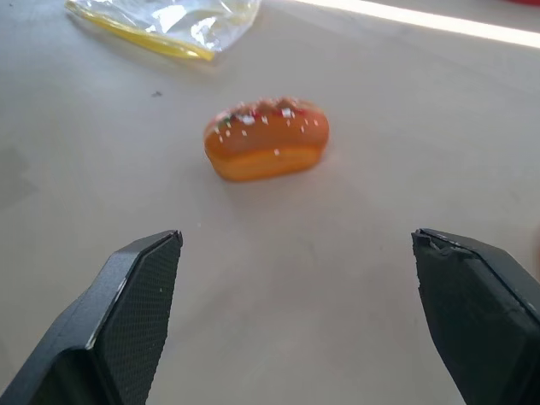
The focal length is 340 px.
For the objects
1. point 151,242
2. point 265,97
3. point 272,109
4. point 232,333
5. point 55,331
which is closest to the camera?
point 55,331

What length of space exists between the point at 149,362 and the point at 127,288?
0.02 meters

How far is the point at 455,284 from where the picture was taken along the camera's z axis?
0.08 metres

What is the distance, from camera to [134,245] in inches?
3.32

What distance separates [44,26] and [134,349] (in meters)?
0.43

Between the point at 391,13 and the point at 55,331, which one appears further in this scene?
the point at 391,13

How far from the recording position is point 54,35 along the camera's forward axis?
13.85 inches

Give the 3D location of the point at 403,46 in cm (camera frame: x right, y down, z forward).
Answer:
(12.8, -14.9, 32.0)

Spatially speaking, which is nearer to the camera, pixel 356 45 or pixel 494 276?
pixel 494 276

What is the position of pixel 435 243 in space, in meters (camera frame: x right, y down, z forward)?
(0.045, 0.011, 0.091)

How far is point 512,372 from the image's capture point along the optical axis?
0.199 ft

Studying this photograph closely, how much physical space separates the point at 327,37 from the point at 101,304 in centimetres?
33.8

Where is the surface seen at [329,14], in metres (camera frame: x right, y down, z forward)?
(0.064, -0.204, 0.363)

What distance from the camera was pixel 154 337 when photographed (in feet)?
0.25

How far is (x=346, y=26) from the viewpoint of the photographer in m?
0.35

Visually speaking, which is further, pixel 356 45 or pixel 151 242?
pixel 356 45

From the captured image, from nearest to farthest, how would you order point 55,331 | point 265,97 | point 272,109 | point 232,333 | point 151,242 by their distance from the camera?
point 55,331 < point 151,242 < point 232,333 < point 272,109 < point 265,97

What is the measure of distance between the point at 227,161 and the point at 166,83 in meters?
0.14

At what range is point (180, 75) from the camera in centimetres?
29.8

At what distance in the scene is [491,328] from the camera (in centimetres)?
6.5

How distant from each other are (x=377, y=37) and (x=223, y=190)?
0.24 metres

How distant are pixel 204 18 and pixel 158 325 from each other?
1.171 feet

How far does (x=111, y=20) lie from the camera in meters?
0.35
